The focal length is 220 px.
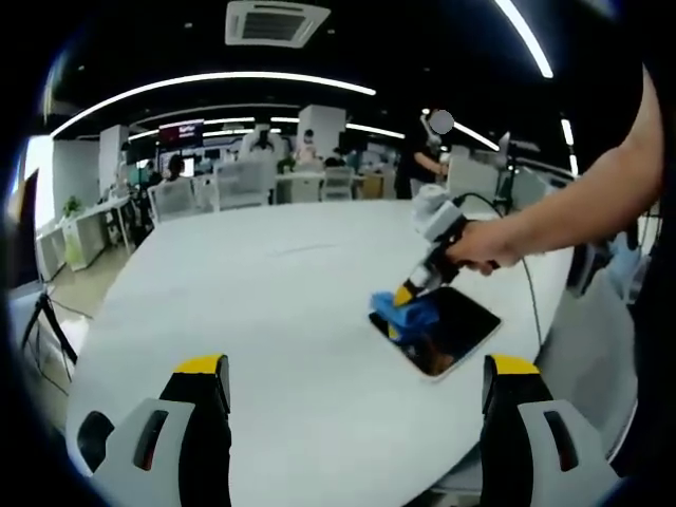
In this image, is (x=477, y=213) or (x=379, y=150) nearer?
(x=477, y=213)

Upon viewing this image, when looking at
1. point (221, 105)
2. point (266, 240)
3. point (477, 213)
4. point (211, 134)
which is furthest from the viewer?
point (211, 134)

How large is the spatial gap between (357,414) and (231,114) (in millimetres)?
5411

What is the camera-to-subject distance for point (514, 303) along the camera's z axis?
1.385 feet

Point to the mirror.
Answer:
(448, 327)

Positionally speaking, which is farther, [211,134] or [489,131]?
[489,131]

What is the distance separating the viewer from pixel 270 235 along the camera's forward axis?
72.6 centimetres

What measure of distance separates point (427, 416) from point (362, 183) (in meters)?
4.48

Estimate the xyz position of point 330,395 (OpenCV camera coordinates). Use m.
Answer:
(-0.024, 0.166, 0.233)

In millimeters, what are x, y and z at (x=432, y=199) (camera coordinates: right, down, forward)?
(119, -84, 301)

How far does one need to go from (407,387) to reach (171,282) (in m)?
0.53

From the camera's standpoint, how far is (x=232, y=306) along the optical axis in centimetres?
36.7

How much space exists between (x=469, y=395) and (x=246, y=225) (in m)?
0.88

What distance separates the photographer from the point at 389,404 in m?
0.22

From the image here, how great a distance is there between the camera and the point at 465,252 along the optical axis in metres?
0.28

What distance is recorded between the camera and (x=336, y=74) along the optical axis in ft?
9.78

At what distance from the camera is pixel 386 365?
0.28 m

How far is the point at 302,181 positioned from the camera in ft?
10.08
